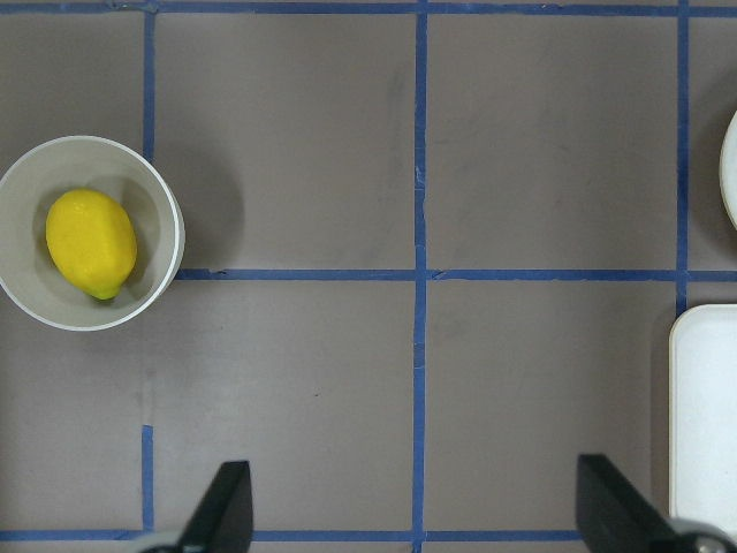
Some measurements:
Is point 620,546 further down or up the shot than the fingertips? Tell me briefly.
In the shot, point 620,546 appears further down.
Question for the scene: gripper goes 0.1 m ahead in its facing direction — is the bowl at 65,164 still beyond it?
yes
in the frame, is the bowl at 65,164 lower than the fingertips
No.
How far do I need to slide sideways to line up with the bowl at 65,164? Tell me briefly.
About 0.263 m to the left, I think.
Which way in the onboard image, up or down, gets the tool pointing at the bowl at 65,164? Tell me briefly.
Up, in the image.
